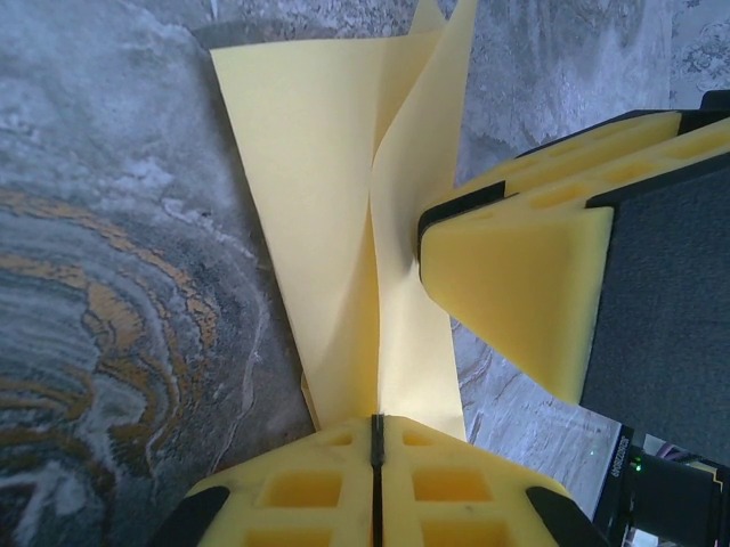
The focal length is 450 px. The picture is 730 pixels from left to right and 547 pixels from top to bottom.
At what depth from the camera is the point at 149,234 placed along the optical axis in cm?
6.2

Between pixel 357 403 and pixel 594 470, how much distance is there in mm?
302

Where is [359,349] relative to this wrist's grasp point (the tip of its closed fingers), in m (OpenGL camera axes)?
(-0.004, 0.019, -0.004)

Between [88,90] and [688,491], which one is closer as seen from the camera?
[88,90]

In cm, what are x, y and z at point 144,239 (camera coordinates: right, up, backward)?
(-3.1, 0.5, -6.1)

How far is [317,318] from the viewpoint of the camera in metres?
0.087

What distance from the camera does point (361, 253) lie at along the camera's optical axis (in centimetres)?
9.4

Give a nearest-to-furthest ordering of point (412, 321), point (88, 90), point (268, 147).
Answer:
point (88, 90)
point (268, 147)
point (412, 321)

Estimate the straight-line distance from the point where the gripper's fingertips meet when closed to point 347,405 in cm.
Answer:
1.0

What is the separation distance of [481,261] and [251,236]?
4.1cm

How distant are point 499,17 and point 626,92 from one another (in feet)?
0.673

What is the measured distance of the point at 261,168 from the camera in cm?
7.4

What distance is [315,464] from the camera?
0.069m

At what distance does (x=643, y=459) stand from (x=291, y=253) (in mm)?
417

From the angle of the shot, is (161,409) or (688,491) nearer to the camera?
(161,409)

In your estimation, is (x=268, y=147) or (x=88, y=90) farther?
(x=268, y=147)

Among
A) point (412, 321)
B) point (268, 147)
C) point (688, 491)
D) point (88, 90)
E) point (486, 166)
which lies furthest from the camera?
point (688, 491)

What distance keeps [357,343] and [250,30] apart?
62mm

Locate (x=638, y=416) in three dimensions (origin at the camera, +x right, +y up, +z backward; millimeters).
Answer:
(44, -24, -73)

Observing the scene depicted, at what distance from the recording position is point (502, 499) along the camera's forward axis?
5.8cm

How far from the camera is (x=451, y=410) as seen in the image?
0.433 ft

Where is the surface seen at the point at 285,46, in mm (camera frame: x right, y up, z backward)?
(-15, 39, -76)

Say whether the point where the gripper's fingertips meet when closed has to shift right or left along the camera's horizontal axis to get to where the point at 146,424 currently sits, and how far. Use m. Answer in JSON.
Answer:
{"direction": "left", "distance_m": 0.033}

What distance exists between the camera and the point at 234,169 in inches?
2.80

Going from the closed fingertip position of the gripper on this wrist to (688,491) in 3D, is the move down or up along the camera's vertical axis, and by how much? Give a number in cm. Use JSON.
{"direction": "down", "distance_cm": 13.6}

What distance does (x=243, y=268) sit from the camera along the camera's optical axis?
74 mm

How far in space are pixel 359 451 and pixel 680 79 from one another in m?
0.574
